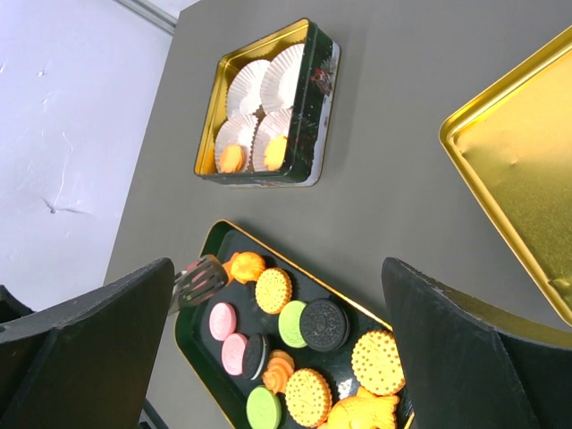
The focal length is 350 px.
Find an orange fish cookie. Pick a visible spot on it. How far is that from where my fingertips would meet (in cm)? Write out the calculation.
Where the fingertips would meet: at (277, 265), depth: about 14.9 cm
Orange fish cookie: at (279, 371), depth: about 34.1 cm
Forward = object depth - fingertip depth = 34.1 - 14.9 = 19.2 cm
Right of the fingertips: about -0.3 cm
Down from the fingertips: about 13.0 cm
Straight-line distance = sqrt(forward^2 + right^2 + down^2) = sqrt(19.2^2 + (-0.3)^2 + 13.0^2) = 23.2 cm
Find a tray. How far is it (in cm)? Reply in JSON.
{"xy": [227, 239], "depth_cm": 46.7}
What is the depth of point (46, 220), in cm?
71.4
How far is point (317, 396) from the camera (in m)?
0.307
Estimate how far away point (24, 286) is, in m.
0.707
